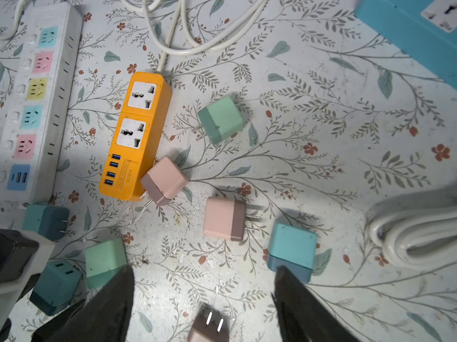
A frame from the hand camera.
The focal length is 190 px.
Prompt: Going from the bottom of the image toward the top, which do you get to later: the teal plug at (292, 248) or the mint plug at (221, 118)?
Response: the mint plug

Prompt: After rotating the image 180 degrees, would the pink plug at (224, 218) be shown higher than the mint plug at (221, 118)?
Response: yes

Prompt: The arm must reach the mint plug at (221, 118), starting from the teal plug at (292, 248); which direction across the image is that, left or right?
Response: left

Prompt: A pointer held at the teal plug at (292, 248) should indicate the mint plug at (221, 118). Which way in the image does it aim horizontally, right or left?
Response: left

